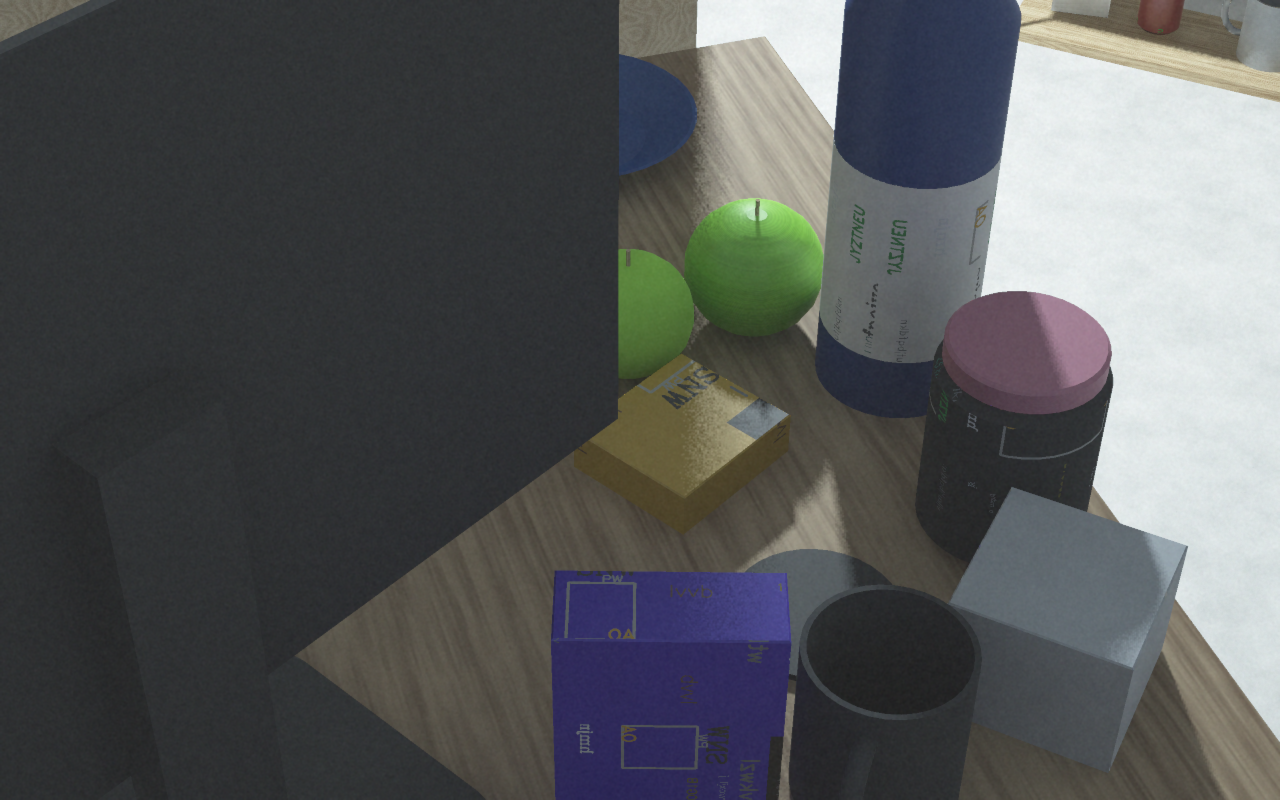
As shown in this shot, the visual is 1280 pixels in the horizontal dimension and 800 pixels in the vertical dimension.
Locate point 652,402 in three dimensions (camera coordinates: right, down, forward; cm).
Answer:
(0.7, 0.1, 112.5)

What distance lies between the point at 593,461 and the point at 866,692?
21.2 cm

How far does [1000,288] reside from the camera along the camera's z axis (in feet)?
8.775

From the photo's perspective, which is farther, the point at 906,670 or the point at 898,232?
the point at 898,232

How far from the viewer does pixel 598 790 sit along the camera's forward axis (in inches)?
34.34

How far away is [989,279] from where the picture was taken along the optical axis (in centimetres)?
268.9

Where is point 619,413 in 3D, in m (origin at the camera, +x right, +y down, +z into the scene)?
(-0.011, 0.007, 1.118)

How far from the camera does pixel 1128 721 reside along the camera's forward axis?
3.221 ft

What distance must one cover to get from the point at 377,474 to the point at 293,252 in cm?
13.6

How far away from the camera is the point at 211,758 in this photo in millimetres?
830

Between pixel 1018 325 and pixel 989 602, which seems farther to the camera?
pixel 1018 325

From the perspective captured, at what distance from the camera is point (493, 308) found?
886mm

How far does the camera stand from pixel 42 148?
0.659 metres

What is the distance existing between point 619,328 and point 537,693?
0.227 metres

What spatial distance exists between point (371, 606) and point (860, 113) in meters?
0.349

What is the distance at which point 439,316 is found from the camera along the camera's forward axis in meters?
0.859

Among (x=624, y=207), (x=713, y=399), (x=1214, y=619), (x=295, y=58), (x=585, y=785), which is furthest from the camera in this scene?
(x=1214, y=619)

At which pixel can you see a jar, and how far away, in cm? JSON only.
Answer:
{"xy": [1011, 413], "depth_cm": 100.0}
